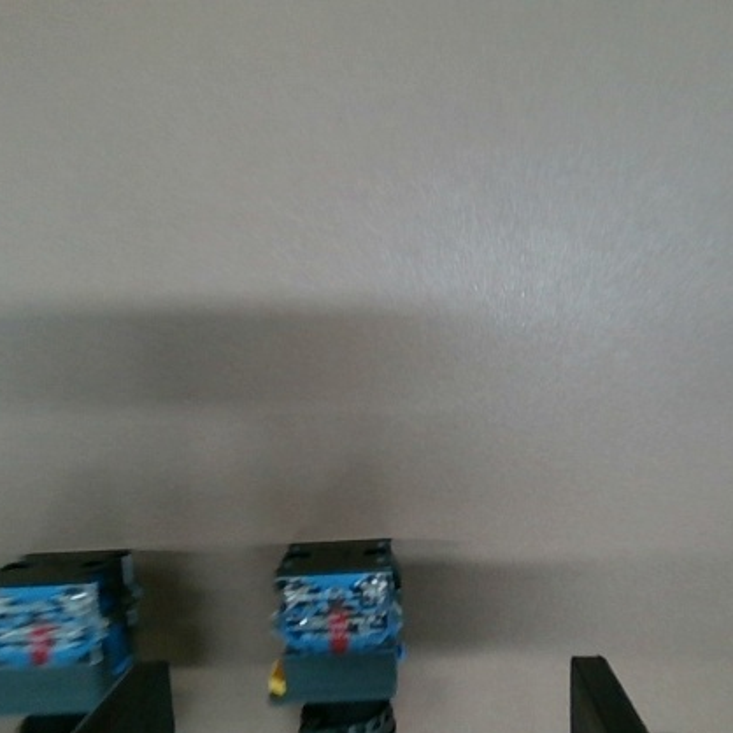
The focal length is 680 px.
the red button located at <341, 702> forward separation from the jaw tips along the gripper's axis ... 3 centimeters
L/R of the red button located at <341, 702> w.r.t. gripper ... Left
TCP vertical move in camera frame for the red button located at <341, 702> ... Down
